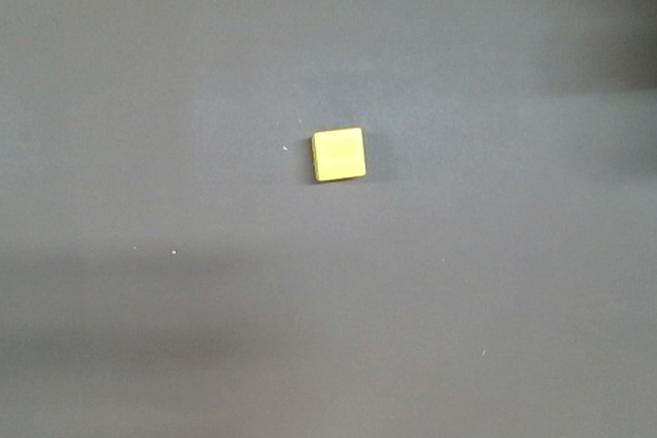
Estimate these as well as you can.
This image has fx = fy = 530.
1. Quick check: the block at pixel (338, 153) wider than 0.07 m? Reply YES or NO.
NO
